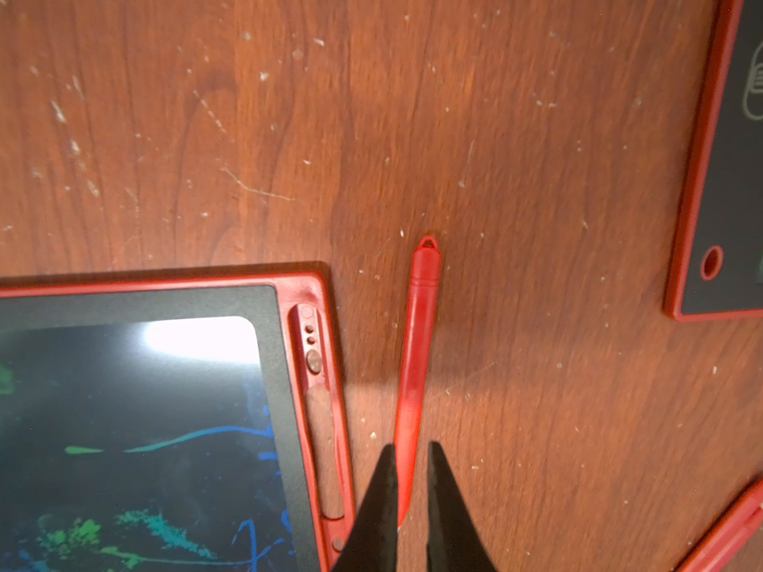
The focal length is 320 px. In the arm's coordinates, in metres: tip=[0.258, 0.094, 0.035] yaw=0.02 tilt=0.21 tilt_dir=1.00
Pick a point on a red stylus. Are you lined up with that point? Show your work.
Red stylus: at (425, 265)
Spot straight below the gripper: (413, 412)
Offset right in the image ~ 0.004 m
Offset up in the image ~ 0.052 m
Image right, in the arm's axes = (cos(yaw), sin(yaw)) = (cos(0.02), sin(0.02)) = (1.000, 0.020)
Image up, in the arm's axes = (-sin(yaw), cos(yaw)) = (-0.020, 1.000)
Move = offset right * image right + offset up * image up = 0.004 * (1.000, 0.020) + 0.052 * (-0.020, 1.000) = (0.003, 0.052) m
Goal = tip + move = (0.258, 0.094) + (0.003, 0.052) = (0.261, 0.146) m
Length of the move = sqrt(0.003**2 + 0.052**2) = 0.052 m
Lined up (within 0.02 m)? 0.052 >= 0.02, so no
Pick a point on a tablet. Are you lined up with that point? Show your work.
Tablet: at (142, 454)
Spot straight below the gripper: (413, 412)
Offset right in the image ~ -0.096 m
Offset up in the image ~ -0.011 m
Image right, in the arm's axes = (cos(yaw), sin(yaw)) = (cos(0.02), sin(0.02)) = (1.000, 0.020)
Image up, in the arm's axes = (-sin(yaw), cos(yaw)) = (-0.020, 1.000)
Move = offset right * image right + offset up * image up = -0.096 * (1.000, 0.020) + (-0.011) * (-0.020, 1.000) = (-0.096, -0.013) m
Goal = tip + move = (0.258, 0.094) + (-0.096, -0.013) = (0.162, 0.081) m
Length of the move = sqrt((-0.096)**2 + (-0.013)**2) = 0.097 m
Lined up (within 0.02 m)? 0.097 >= 0.02, so no
